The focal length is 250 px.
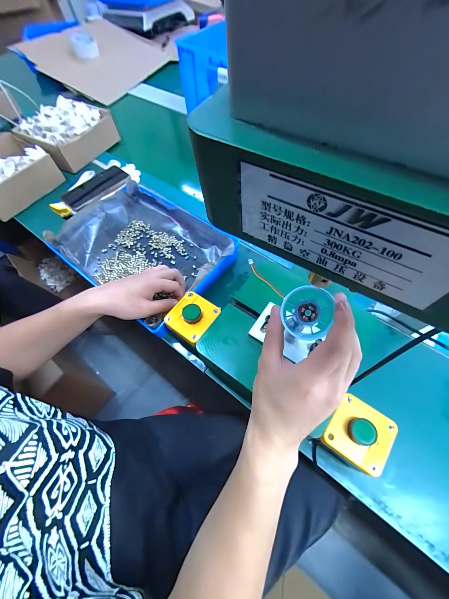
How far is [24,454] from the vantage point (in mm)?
248

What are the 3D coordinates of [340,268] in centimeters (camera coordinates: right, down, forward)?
(4.7, -1.2, 9.8)

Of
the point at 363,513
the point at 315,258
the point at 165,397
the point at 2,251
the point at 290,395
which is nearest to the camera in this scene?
the point at 315,258

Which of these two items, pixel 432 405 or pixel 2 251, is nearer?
pixel 432 405

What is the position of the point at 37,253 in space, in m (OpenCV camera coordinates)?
(-0.899, -0.219, 1.182)

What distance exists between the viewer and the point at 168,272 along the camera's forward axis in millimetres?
419

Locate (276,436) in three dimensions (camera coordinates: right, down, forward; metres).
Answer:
(0.050, 0.132, 0.236)

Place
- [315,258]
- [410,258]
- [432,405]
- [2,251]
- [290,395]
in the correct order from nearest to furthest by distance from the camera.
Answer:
[410,258], [315,258], [290,395], [432,405], [2,251]

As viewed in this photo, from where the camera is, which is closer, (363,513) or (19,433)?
(19,433)

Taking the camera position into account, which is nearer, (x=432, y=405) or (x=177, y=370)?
(x=432, y=405)

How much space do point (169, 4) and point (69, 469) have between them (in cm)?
142.0

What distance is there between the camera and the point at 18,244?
3.682ft

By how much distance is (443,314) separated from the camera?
87mm

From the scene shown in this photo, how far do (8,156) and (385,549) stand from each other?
1.580 meters

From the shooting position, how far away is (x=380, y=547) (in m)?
0.783

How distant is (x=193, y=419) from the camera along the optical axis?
51.8 centimetres

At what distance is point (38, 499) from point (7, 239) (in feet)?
3.997

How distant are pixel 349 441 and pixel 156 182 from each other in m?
0.679

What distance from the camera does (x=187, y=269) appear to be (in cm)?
48.4

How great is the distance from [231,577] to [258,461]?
0.110 m

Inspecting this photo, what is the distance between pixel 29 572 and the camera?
21.6cm

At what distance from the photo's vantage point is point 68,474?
28.8 cm

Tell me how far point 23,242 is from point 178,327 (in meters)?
1.150
